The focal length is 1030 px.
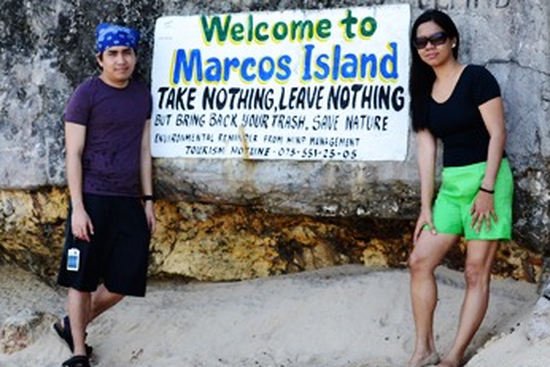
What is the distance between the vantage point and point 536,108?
4.06m

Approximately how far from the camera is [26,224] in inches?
196

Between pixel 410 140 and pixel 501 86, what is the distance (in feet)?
1.38

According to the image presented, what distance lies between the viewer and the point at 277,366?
4328mm

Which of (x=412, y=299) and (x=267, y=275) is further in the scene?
(x=267, y=275)

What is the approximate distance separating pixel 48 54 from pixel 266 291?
1529mm

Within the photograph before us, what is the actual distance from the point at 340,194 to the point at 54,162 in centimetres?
138

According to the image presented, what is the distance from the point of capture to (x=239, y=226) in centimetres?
488

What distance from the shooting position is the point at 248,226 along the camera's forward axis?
486 centimetres

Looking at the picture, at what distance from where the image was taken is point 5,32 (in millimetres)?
4957

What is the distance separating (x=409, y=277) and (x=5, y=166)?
77.3 inches

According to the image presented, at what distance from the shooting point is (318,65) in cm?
441

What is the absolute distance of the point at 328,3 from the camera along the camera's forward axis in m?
4.43

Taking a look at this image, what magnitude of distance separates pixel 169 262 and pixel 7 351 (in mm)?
871

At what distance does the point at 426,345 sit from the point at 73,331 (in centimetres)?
150

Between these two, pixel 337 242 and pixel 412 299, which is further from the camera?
pixel 337 242

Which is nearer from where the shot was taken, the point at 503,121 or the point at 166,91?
the point at 503,121

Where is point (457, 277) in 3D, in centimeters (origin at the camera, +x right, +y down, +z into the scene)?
(80, 41, 458)

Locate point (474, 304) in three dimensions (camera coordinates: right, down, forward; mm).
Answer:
(756, 457, 3958)

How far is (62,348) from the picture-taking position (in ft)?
15.3

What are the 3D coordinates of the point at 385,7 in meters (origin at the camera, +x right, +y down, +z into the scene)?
(0.46, -0.74, 4.31)
